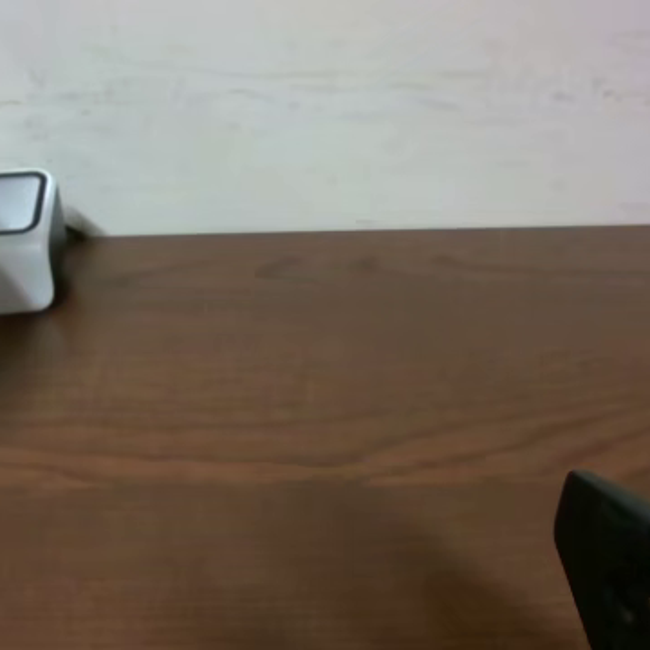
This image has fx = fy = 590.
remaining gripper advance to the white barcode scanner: 0.376 m.
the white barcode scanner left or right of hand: Left.
